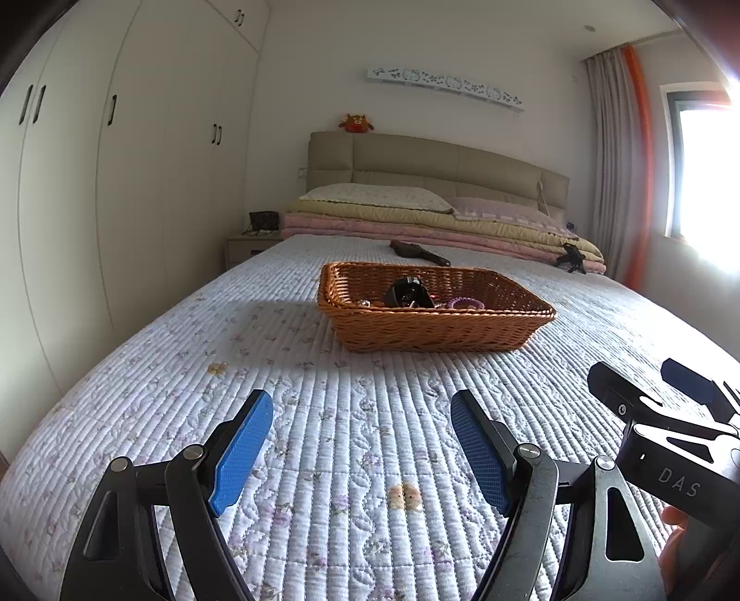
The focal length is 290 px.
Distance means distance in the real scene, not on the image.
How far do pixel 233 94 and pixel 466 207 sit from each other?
62.99 inches

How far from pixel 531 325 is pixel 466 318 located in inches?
3.71

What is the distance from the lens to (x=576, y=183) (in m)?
1.65

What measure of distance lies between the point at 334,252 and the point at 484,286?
0.49 m

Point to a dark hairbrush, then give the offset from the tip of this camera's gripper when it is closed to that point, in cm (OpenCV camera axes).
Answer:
[419, 252], offset (17.2, -23.2, 72.8)

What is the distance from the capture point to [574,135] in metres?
1.48

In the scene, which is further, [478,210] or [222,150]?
[222,150]

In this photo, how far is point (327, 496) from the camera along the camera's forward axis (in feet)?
0.48

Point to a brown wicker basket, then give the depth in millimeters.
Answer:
(435, 324), 277 millimeters

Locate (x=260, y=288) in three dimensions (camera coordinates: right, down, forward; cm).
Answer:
(-18.2, -5.0, 48.3)

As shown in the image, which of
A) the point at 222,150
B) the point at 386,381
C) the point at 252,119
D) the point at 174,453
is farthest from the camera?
the point at 252,119

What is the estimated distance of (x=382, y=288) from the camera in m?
0.43

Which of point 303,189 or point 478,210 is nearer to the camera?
point 478,210

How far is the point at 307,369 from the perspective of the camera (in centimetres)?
26.9

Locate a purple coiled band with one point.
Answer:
(465, 303)

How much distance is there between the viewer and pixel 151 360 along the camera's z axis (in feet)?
0.80

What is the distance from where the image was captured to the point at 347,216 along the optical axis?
3.888 feet

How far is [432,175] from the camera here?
1605mm

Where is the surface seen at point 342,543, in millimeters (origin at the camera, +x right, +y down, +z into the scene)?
(-11, 121, 117)

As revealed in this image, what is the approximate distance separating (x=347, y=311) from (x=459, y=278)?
10.01 inches
